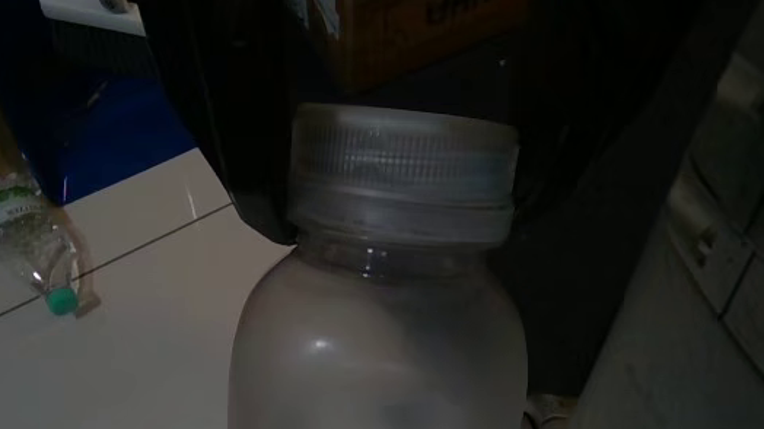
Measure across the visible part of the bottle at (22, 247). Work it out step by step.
Physical size: about 6.3 cm
Edges: (1, 261), (59, 225)
Size in the image = sqrt((59 - 1)^2 + (261 - 225)^2) = 68 px
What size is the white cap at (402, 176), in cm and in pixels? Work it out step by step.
Physical size: about 3.2 cm
Edges: (291, 167), (511, 185)
Size in the image = sqrt((511 - 291)^2 + (185 - 167)^2) = 221 px
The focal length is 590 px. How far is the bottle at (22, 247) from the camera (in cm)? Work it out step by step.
Distance from the camera = focal length * physical size / size in the image = 590 * 6.3 / 68 = 54.7 cm
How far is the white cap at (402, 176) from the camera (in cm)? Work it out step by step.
Distance from the camera = focal length * physical size / size in the image = 590 * 3.2 / 221 = 8.5 cm
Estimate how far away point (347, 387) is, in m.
0.09
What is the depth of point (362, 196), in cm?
8.0
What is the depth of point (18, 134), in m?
0.58
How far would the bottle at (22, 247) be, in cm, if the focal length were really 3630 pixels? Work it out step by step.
Distance from the camera = focal length * physical size / size in the image = 3630 * 6.3 / 68 = 336.3 cm
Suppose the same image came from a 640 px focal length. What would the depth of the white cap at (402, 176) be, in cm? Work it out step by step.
Distance from the camera = focal length * physical size / size in the image = 640 * 3.2 / 221 = 9.3 cm
